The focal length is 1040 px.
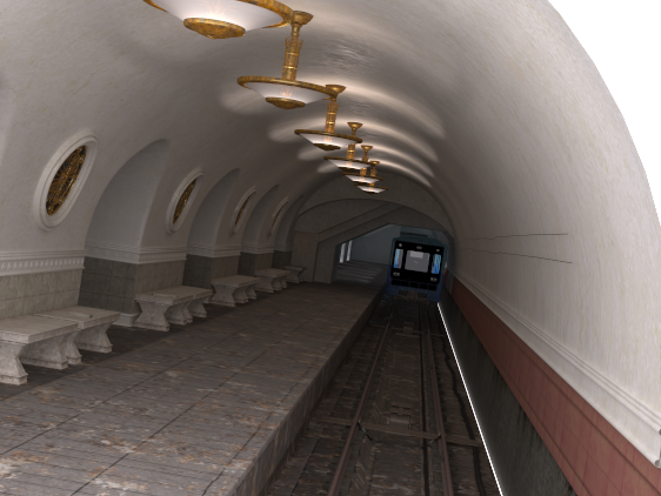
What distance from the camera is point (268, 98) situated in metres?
10.2

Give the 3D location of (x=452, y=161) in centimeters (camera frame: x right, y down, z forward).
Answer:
(204, -145, 1752)

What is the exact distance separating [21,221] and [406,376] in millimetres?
13992

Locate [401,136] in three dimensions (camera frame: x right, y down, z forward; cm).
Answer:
(137, -214, 2007)

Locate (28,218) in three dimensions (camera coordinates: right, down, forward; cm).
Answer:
(-326, -32, 1121)

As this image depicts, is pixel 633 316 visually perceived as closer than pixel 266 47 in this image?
Yes

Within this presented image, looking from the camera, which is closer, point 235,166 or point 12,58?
point 12,58

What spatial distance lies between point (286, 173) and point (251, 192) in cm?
272

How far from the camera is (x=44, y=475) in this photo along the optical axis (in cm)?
712

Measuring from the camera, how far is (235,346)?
15.6 metres

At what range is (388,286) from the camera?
4050 centimetres

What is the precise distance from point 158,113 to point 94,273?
12.7 feet

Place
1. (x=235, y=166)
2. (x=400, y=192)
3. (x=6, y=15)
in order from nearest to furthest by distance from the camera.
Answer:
(x=6, y=15)
(x=235, y=166)
(x=400, y=192)

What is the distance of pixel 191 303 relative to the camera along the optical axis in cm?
1910

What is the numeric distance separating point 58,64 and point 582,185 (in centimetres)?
498

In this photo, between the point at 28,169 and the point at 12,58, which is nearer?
the point at 12,58

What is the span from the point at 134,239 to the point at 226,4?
10133 millimetres

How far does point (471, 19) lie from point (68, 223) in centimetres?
684

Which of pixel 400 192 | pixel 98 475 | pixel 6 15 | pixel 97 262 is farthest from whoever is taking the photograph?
pixel 400 192

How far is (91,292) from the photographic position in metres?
16.1

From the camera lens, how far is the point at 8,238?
425 inches

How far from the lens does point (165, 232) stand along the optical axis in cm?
1745

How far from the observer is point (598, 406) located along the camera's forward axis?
7.14m
